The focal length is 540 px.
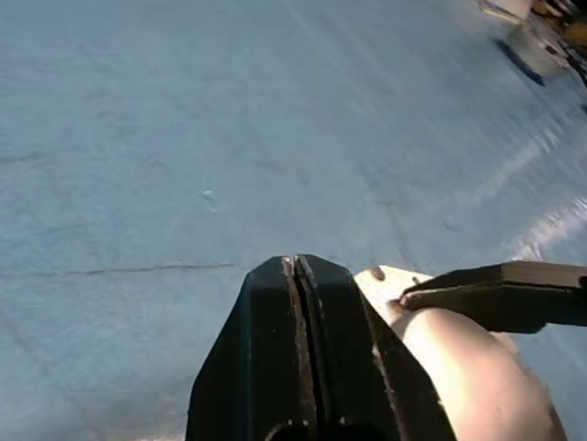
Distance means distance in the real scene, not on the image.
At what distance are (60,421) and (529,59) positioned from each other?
0.778 meters

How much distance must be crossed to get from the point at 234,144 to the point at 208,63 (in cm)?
5.7

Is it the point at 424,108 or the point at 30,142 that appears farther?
the point at 424,108

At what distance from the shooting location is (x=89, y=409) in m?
0.137

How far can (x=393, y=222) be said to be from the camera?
287 mm

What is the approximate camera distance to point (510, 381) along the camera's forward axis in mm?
179

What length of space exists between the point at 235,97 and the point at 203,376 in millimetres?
212

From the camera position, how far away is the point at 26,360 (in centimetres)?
13.4

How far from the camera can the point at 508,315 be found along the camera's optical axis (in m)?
0.186

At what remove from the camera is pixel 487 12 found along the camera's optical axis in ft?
2.567

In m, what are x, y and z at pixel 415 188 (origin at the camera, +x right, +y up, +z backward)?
(0.071, 0.019, -0.327)

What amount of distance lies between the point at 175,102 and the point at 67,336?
0.126 m

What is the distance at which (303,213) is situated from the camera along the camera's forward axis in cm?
24.4

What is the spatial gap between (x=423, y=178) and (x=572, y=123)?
1.402ft

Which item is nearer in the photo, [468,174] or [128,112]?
[128,112]

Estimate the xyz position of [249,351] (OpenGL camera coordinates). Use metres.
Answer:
(-0.006, -0.017, -0.071)

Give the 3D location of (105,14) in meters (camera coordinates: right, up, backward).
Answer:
(-0.089, 0.098, -0.245)

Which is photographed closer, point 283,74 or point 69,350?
point 69,350

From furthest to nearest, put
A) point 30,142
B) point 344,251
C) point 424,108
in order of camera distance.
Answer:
point 424,108 > point 344,251 > point 30,142

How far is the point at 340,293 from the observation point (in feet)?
0.273

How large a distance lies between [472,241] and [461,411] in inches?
7.17

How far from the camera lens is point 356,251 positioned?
0.252 m

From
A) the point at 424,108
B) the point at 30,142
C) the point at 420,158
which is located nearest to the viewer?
the point at 30,142
